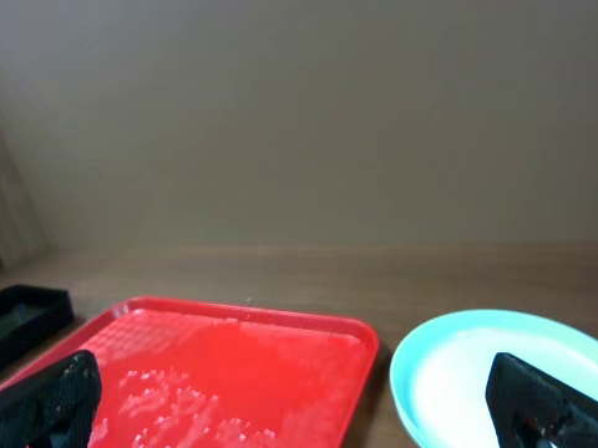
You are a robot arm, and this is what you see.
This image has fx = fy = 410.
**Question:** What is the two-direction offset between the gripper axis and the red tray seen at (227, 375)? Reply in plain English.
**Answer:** Needs 7.2 cm left and 25.0 cm down to point at the red tray.

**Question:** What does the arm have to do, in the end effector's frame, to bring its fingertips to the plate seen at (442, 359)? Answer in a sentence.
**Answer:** It's 13.4 cm right, 19.5 cm down and 21.2 cm forward in the gripper's frame.

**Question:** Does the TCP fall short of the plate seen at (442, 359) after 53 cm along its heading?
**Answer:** no

